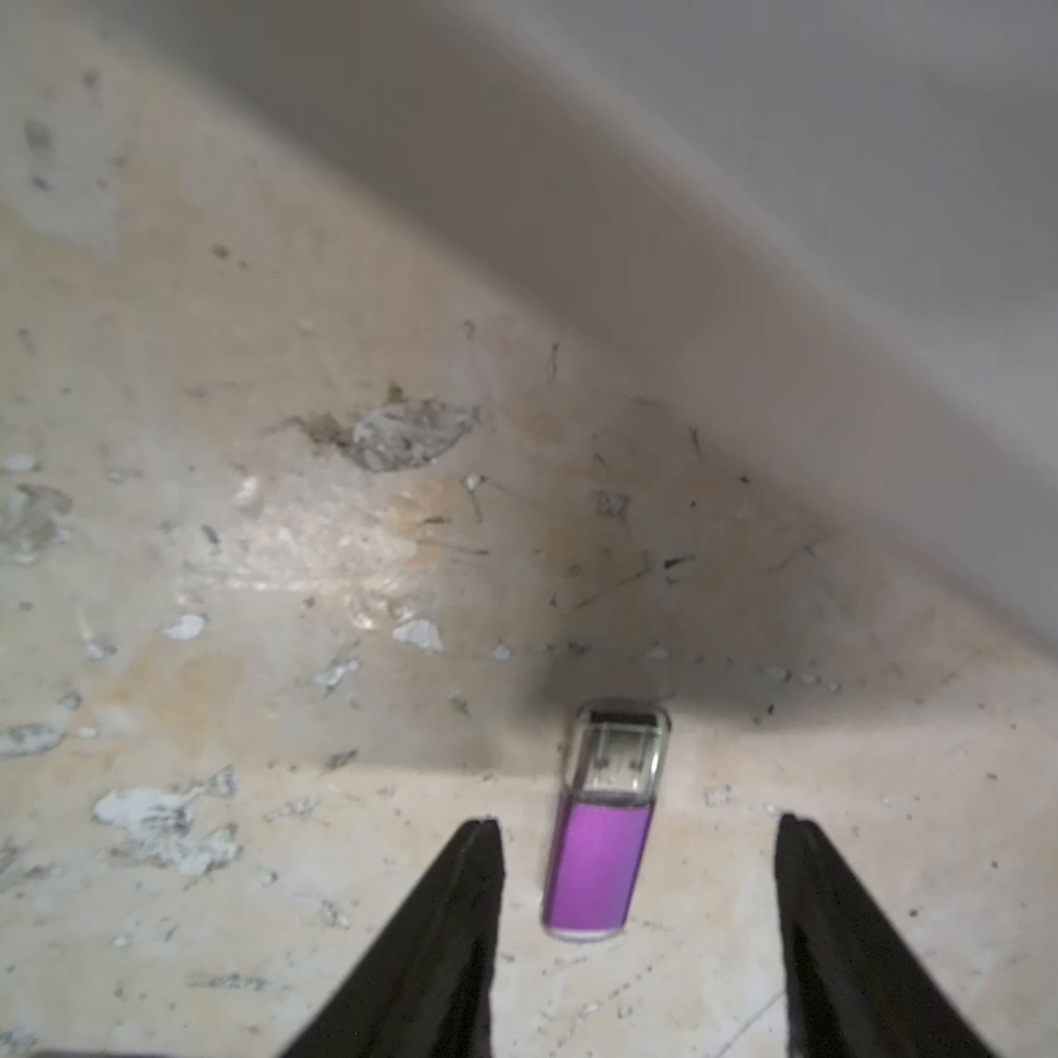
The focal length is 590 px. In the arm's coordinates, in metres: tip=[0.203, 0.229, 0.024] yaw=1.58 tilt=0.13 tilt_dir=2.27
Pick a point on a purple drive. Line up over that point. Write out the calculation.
Purple drive: at (622, 733)
Where the gripper would land: (614, 804)
Error right in the picture ~ 0.001 m
Error up in the picture ~ 0.013 m
Picture right, in the arm's axes = (cos(yaw), sin(yaw)) = (cos(1.58), sin(1.58)) = (-0.009, 1.000)
Picture up, in the arm's axes = (-sin(yaw), cos(yaw)) = (-1.000, -0.009)
Move = error right * picture right + error up * picture up = 0.001 * (-0.009, 1.000) + 0.013 * (-1.000, -0.009) = (-0.013, 0.001) m
Goal = tip + move = (0.203, 0.229) + (-0.013, 0.001) = (0.190, 0.230) m
Distance to move = sqrt((-0.013)**2 + 0.001**2) = 0.013 m
Lined up already (within 0.02 m)? 0.013 < 0.02, so yes
